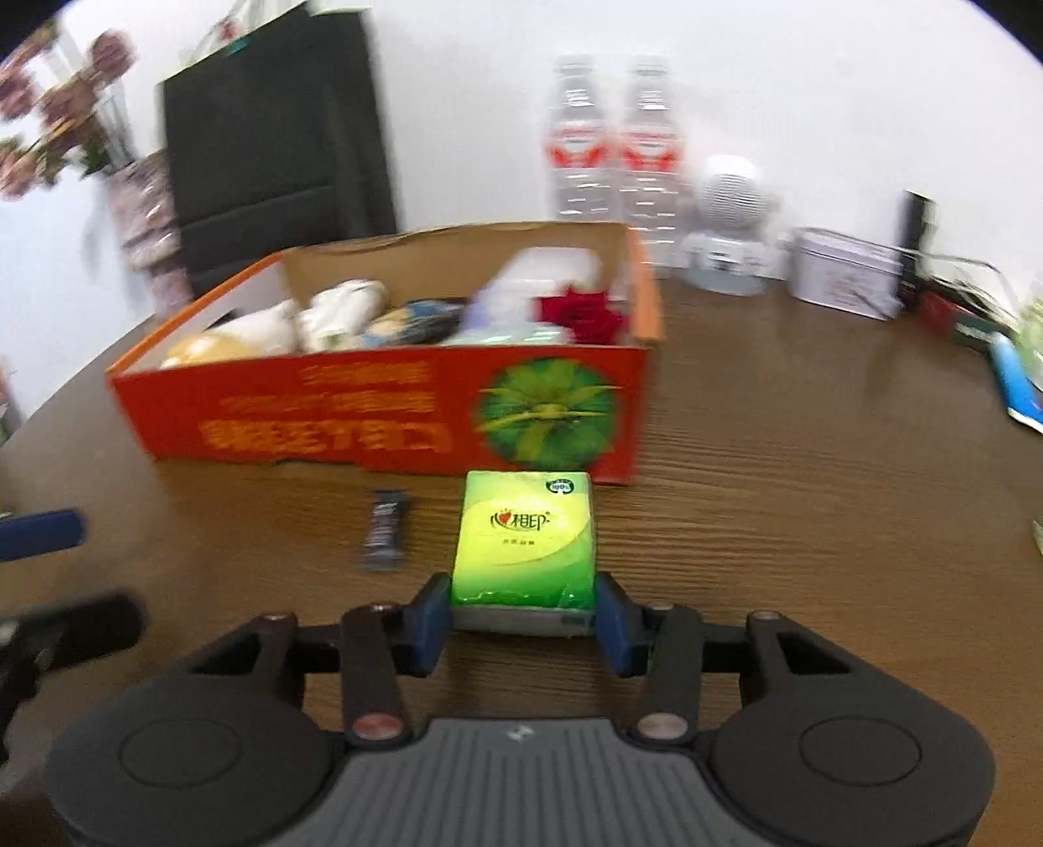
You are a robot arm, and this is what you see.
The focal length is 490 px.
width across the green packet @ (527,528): 4.3 cm
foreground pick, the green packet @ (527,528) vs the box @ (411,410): The green packet
